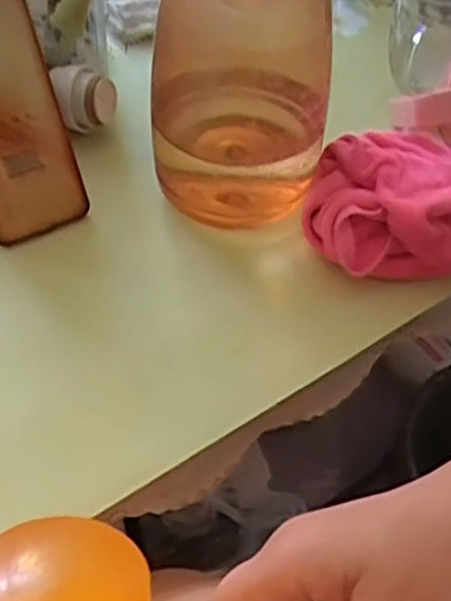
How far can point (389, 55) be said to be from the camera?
648mm

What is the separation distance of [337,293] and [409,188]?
8.8 centimetres

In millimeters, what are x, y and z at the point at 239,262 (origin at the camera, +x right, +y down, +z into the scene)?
(10, -29, 523)

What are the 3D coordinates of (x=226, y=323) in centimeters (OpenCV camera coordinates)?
(0.1, 1.6, 49.6)

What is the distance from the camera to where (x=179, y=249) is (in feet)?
1.723

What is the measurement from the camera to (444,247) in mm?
474

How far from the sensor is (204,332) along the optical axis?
1.619 ft

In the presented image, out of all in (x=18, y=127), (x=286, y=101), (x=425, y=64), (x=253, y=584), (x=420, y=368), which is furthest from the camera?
(x=420, y=368)

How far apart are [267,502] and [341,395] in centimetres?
16.1

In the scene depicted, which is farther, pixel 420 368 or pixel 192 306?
pixel 420 368

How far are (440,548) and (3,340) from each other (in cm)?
32.3

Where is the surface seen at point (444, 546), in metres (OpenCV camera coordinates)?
(0.083, 0.093, 0.264)

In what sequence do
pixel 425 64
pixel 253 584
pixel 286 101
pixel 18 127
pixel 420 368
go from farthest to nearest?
1. pixel 420 368
2. pixel 425 64
3. pixel 286 101
4. pixel 18 127
5. pixel 253 584

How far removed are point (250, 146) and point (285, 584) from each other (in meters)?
0.350

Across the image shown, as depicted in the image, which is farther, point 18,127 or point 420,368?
point 420,368

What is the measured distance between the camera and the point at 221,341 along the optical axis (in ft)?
1.602

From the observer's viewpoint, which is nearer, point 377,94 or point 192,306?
point 192,306

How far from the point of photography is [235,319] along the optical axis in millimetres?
498

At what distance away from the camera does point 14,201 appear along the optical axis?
50.1 centimetres

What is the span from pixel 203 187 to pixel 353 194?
0.380ft

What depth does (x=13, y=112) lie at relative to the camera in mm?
483

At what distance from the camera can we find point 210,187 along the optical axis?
545mm

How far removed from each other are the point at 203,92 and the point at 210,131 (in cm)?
3.4
